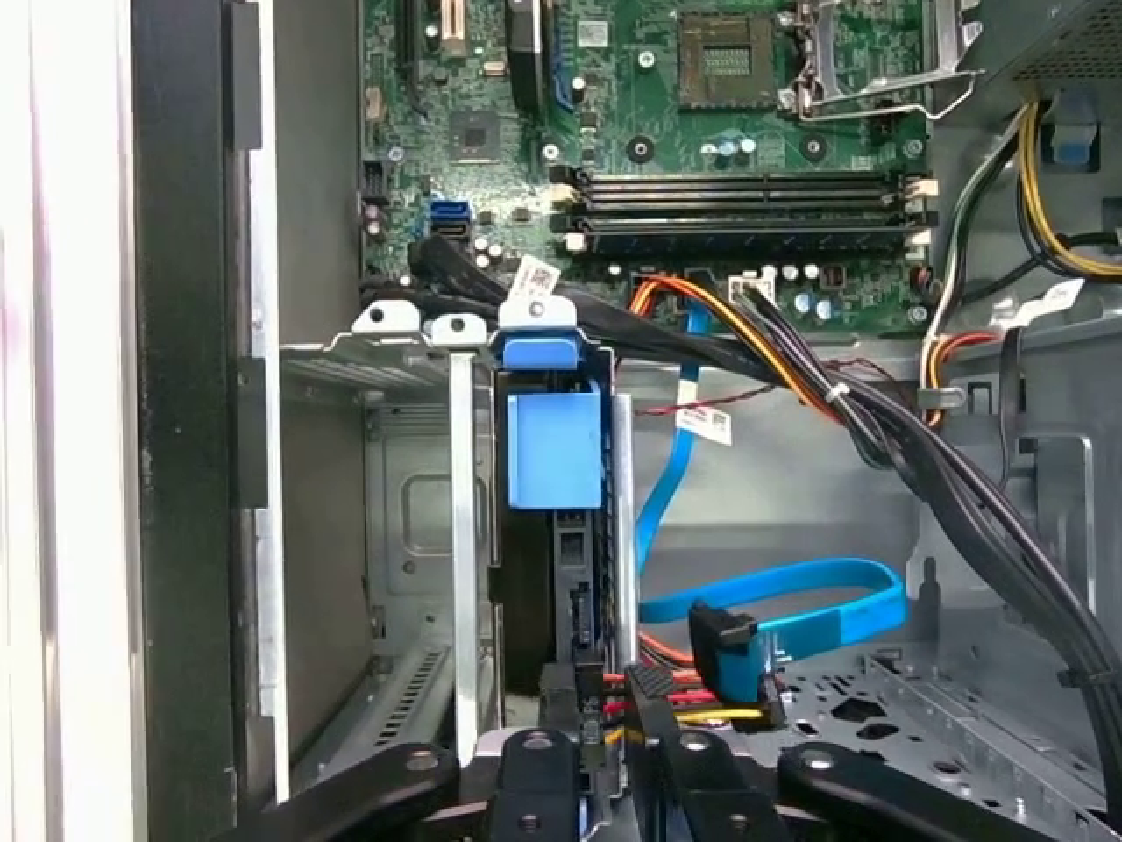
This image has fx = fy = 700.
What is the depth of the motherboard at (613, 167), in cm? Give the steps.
Physical span ≈ 24.1 cm
Opposite edges: (363, 167), (926, 167)
Apparent span = 926 − 363 = 563 px
Distance from the camera = focal length × physical span ÷ apparent span = 700 × 24.1 ÷ 563 = 30.0 cm
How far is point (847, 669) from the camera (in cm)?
30.8
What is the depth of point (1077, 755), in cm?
22.3
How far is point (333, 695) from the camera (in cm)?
24.1
